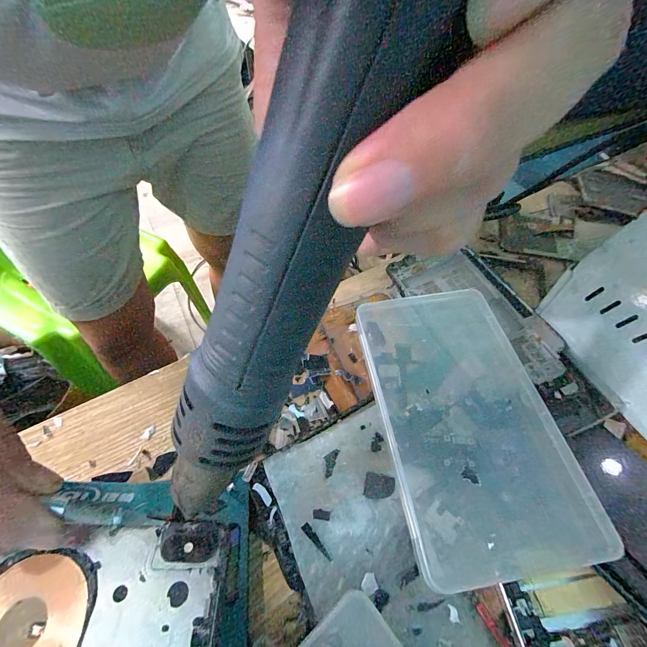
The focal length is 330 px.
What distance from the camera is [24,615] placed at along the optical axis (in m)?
0.135

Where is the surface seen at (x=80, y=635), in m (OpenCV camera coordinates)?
(-0.098, 0.126, 0.132)

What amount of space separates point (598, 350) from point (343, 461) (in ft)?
0.669

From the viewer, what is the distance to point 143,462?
233mm

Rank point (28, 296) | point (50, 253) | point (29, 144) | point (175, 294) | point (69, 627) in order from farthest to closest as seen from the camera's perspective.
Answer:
1. point (175, 294)
2. point (28, 296)
3. point (50, 253)
4. point (29, 144)
5. point (69, 627)

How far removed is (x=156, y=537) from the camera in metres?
0.153

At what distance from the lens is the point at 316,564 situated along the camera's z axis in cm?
17.6

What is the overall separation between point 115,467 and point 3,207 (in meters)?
0.373

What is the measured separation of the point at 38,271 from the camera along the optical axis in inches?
17.54

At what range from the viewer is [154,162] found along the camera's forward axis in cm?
46.3

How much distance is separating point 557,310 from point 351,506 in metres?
0.218

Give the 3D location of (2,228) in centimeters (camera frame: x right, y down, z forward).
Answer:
(-39.7, -11.7, 40.6)

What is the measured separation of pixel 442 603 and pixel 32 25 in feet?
1.332

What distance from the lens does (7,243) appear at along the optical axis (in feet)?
1.379

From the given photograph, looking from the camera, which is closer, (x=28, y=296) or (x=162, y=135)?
(x=162, y=135)

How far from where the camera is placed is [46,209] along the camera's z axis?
403mm

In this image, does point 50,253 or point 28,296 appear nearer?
point 50,253

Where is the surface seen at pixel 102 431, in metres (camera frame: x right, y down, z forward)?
(-0.164, 0.080, 0.244)

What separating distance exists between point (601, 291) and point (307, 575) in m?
0.259

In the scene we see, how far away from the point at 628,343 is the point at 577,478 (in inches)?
4.12

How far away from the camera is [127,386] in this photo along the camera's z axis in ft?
0.884

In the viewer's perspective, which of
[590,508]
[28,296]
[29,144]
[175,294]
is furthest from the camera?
[175,294]
